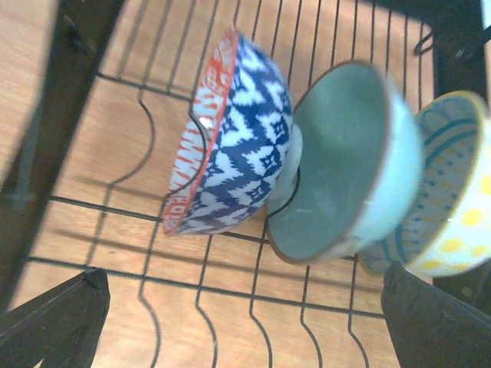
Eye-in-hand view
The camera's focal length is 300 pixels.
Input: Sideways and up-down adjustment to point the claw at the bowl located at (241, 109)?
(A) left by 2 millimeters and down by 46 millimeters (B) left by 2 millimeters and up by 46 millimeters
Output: (B)
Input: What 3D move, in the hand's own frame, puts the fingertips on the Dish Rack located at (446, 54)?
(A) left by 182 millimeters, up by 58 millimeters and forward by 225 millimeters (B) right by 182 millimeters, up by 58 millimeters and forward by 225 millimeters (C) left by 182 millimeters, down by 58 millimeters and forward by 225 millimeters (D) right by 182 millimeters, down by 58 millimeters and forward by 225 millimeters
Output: (B)
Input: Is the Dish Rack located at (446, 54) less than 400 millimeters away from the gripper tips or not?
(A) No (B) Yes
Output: (B)
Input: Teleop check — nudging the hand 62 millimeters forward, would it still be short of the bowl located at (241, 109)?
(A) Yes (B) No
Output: (B)
